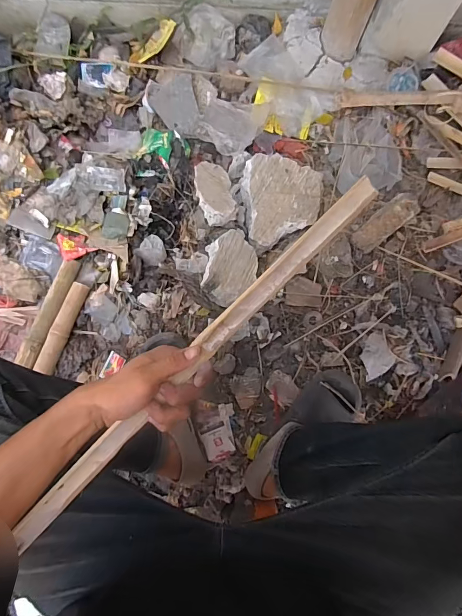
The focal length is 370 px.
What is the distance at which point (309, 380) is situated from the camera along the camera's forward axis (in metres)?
0.787

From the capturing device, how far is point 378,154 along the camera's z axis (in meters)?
0.884

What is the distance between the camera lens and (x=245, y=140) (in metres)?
0.874

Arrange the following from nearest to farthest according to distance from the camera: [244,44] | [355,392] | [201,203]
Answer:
1. [355,392]
2. [201,203]
3. [244,44]

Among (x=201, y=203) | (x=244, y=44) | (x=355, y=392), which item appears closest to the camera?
(x=355, y=392)

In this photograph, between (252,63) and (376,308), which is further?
(252,63)

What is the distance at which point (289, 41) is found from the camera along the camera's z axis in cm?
89.4

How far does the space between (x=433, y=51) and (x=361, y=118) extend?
22.2 cm

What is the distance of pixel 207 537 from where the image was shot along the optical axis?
46.3 cm

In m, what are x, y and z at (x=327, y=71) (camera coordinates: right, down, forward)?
(0.233, -0.573, 0.890)

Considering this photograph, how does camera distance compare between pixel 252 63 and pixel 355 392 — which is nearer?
pixel 355 392

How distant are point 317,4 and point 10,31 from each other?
2.577 feet

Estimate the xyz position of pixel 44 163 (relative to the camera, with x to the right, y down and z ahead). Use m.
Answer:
(-0.434, -0.336, 0.852)

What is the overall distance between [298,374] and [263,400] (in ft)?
0.313

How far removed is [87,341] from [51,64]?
0.719m

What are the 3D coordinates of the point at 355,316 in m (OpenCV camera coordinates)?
(0.277, 0.019, 0.820)

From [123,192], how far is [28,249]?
0.253 metres

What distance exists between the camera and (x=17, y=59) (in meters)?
0.901

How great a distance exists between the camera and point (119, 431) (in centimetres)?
39.8

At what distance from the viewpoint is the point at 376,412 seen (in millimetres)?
805

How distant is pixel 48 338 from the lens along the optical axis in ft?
2.587

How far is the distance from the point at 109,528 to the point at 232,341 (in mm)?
447
